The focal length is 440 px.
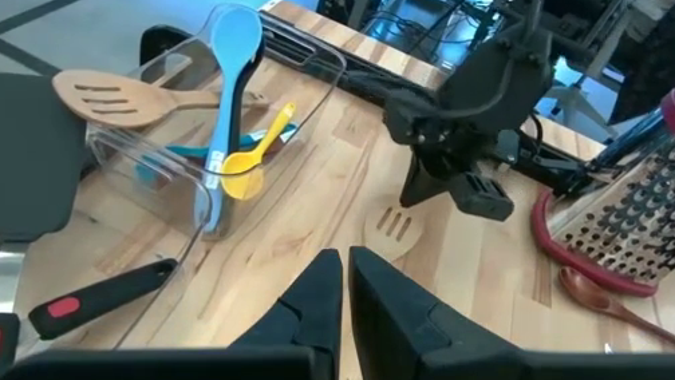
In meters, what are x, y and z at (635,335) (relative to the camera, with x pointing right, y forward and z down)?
(0.325, 0.491, 0.159)

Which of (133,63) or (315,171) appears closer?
(315,171)

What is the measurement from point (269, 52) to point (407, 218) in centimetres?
32.9

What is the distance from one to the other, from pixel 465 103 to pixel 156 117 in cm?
25.0

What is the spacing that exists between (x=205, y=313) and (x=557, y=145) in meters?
0.591

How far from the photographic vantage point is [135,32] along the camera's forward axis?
2001 mm

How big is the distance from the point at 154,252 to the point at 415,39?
2430mm

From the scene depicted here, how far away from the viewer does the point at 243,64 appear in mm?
470

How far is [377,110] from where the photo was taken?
2.091ft

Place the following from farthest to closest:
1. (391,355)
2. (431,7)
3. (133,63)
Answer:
(431,7), (133,63), (391,355)

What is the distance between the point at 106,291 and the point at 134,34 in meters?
2.031

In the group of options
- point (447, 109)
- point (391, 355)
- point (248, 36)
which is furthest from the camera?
point (248, 36)

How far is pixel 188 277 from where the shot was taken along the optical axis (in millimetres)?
376

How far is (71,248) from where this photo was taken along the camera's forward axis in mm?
360

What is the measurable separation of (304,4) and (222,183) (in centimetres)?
255.9

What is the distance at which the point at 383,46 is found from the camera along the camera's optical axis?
0.772 metres

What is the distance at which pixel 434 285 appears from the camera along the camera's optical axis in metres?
0.455

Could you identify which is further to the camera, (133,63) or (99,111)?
(133,63)

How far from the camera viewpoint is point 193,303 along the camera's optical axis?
0.363 m

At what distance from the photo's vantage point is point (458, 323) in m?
0.068

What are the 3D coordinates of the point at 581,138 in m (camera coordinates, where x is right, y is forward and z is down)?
(0.402, 0.740, -0.085)

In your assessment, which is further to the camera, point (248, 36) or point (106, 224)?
point (248, 36)

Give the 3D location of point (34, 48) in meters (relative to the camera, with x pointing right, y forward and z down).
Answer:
(-1.275, 1.728, -0.595)
